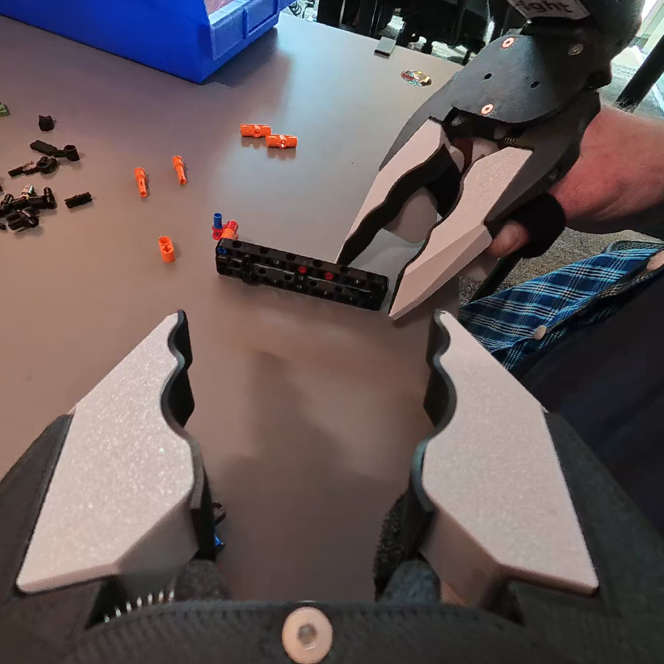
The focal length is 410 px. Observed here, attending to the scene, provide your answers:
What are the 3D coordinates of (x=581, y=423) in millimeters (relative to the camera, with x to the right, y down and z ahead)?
(113, 43, 190)

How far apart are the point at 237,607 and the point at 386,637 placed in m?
0.019

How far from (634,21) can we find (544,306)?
149 mm

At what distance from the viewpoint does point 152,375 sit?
0.096 metres

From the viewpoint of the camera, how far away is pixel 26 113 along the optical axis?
12.28 inches

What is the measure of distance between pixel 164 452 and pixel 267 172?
0.955ft

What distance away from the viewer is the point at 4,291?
0.216 metres

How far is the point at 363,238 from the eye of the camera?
0.854 ft

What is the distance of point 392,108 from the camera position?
0.428 meters

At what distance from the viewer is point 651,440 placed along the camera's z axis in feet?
0.538

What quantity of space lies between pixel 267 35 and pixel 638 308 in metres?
0.477

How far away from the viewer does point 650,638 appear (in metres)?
0.052

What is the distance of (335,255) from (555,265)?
60.32 inches

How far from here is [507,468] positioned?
0.249 ft

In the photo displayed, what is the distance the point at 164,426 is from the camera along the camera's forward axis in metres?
0.081

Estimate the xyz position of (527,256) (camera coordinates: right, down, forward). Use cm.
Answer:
(11.1, -4.2, 24.3)

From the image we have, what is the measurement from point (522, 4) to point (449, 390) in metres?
0.218

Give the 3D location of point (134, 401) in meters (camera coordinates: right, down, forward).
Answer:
(-0.044, 0.016, 0.088)
